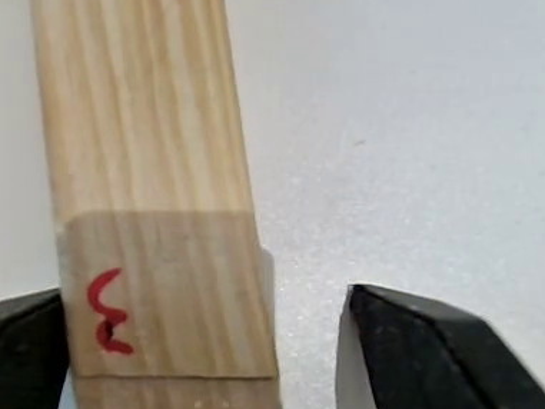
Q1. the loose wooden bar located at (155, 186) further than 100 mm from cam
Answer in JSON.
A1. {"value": false}

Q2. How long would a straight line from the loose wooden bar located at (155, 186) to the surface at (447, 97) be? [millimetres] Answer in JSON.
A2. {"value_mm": 76}

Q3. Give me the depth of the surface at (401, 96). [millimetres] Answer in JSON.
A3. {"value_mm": 116}

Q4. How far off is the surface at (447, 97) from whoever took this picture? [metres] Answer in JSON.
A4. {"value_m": 0.117}

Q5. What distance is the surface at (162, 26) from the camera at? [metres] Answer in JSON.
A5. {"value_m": 0.094}

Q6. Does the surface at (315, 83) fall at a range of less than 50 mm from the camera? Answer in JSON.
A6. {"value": false}

